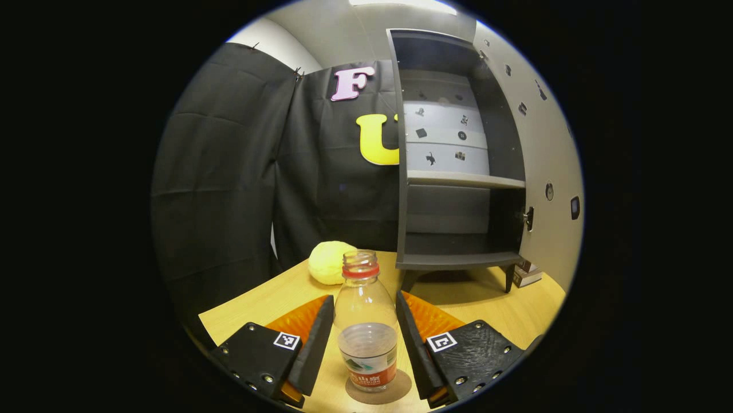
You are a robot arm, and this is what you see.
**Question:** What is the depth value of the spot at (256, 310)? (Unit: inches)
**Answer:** 12.1 in

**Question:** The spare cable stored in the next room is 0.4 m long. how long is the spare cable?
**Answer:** 0.4 m

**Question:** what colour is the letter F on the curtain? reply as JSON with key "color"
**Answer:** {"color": "pink"}

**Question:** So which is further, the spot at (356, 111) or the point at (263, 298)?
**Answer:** the spot at (356, 111)

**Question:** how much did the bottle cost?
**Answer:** can't tell from the photo

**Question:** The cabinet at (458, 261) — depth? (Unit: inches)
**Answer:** 13.3 in

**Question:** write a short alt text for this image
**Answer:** A gripper reaches around a clear plastic bottle on a table, with an open cabinet behind it.

